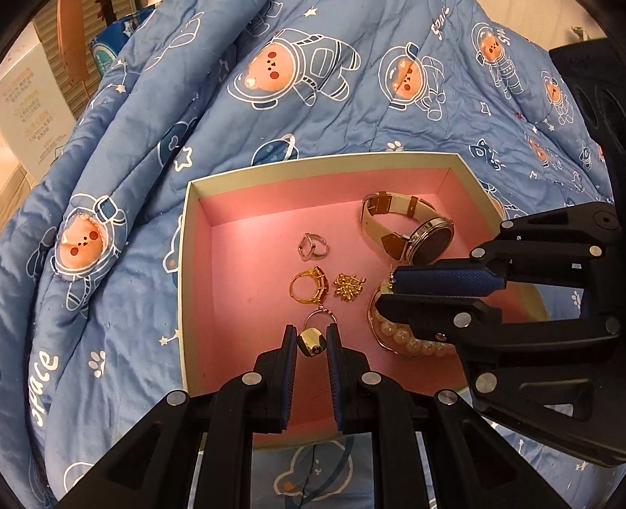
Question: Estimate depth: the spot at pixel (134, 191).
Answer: 14.4 cm.

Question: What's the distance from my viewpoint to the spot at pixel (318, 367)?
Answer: 13.2 cm.

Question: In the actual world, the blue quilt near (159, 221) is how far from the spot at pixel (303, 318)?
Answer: 13.8 cm.

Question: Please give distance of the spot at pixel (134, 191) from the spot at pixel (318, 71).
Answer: 17.1 cm.

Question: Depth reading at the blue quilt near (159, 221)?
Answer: 17.3 cm.

